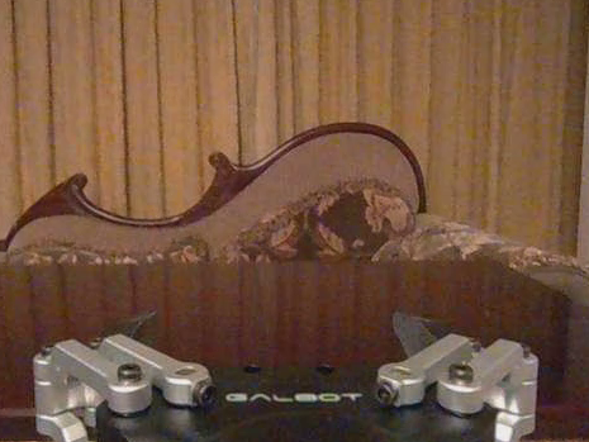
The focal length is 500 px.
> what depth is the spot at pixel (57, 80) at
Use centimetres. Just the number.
229
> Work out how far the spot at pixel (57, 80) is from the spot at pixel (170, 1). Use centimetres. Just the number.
66
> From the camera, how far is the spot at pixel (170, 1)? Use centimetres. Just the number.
229
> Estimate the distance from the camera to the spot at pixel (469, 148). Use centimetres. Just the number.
254
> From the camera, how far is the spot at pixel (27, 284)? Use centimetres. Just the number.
64
